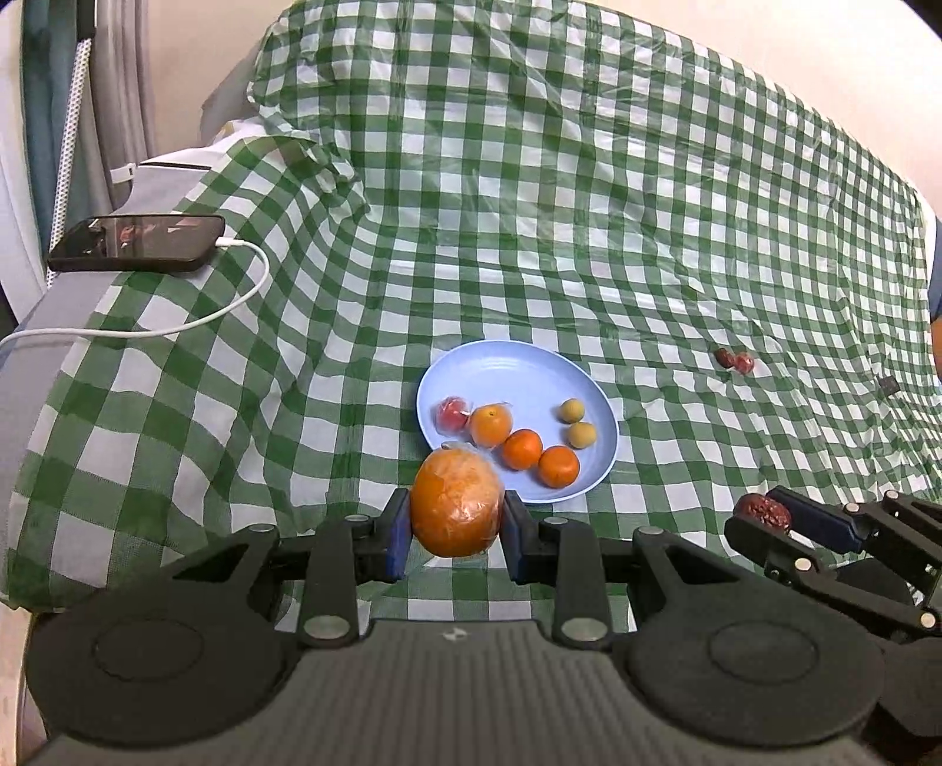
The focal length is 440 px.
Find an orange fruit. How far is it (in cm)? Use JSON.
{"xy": [521, 451], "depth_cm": 37.9}
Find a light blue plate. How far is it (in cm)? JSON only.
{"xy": [524, 376], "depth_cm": 47.3}
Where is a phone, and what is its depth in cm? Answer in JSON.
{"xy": [109, 243], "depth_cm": 26.0}
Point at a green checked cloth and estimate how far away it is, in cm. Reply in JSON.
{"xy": [570, 179], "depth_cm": 62.7}
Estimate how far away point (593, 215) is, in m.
0.651
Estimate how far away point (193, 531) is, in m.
0.203
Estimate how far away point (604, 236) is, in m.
0.659
